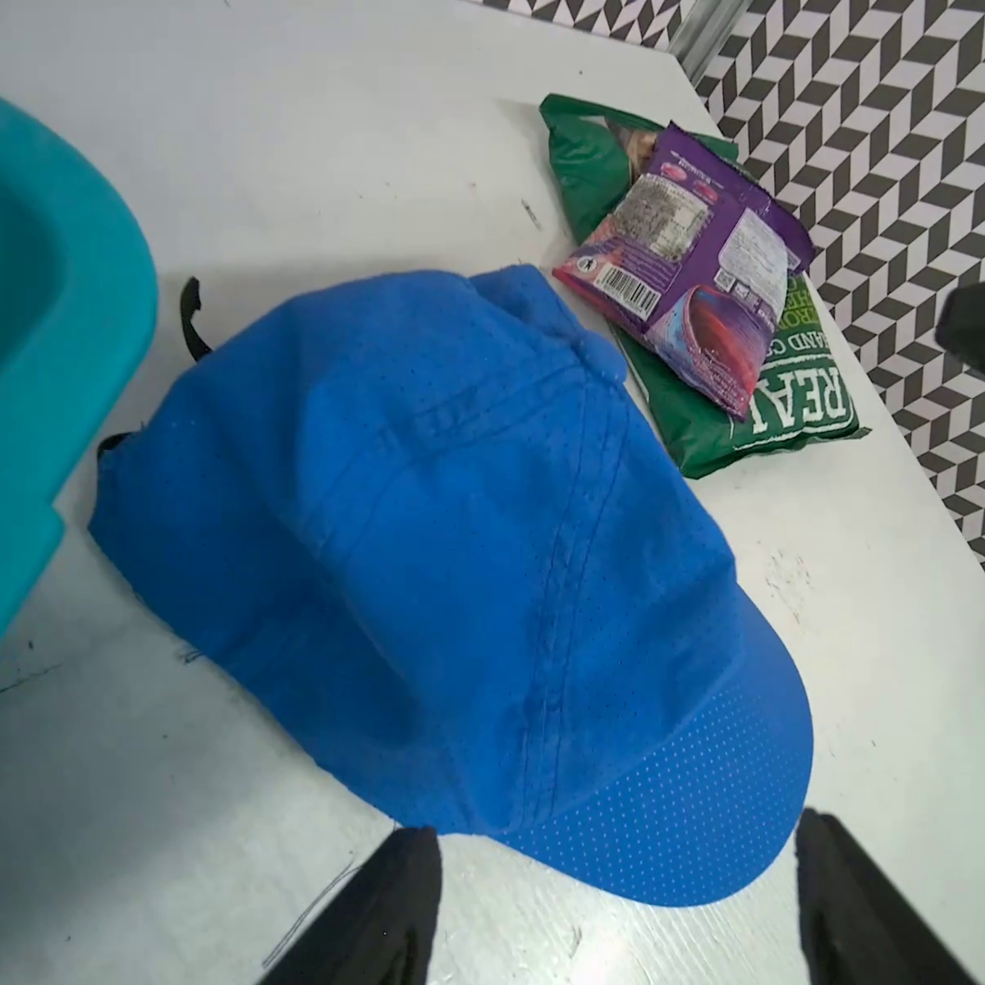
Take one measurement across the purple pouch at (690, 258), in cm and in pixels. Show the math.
Real size: about 12.1 cm
Opposite edges: (619, 203), (776, 326)
Apparent size = sqrt((776 - 619)^2 + (326 - 203)^2) = 199 px
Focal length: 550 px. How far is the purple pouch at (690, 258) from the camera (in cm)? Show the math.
Depth = focal length * real size / apparent size = 550 * 12.1 / 199 = 33.4 cm
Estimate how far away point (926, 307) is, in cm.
51.4
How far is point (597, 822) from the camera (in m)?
0.220
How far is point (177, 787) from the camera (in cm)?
16.2
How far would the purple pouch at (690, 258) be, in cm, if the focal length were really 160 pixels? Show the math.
Depth = focal length * real size / apparent size = 160 * 12.1 / 199 = 9.7 cm
